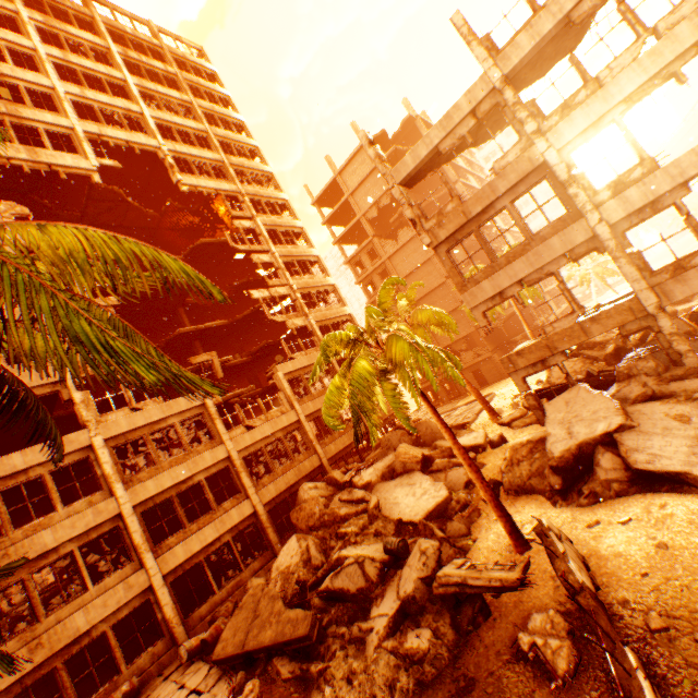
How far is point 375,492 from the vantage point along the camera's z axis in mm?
16734

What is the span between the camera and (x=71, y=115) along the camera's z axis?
2061 centimetres

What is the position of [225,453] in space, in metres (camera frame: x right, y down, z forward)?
(-6.26, 5.27, 17.66)

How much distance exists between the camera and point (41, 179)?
1939 centimetres

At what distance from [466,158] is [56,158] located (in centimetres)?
4750

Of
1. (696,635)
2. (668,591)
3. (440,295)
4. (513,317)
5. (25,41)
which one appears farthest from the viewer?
(513,317)

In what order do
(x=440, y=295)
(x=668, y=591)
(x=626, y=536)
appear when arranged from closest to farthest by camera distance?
(x=668, y=591), (x=626, y=536), (x=440, y=295)

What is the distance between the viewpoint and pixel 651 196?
408 inches

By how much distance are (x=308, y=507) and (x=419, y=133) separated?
45220 mm

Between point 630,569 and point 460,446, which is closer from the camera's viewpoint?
point 630,569

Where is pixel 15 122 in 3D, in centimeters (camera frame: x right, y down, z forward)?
(-1757, -1194, 1841)

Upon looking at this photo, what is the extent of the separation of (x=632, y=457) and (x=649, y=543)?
2.43 m

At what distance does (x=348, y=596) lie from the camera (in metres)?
10.6

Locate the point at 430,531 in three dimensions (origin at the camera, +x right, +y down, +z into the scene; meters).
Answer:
(2.82, 6.34, 12.12)

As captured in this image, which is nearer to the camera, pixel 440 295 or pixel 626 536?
pixel 626 536

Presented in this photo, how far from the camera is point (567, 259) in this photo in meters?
12.0

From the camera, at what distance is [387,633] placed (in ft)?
28.9

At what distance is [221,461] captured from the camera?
1748 cm

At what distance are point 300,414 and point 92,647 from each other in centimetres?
1616

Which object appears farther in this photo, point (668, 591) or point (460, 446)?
point (460, 446)

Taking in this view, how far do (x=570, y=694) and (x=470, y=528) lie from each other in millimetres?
7098

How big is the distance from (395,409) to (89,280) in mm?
8155

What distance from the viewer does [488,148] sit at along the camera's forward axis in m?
69.8
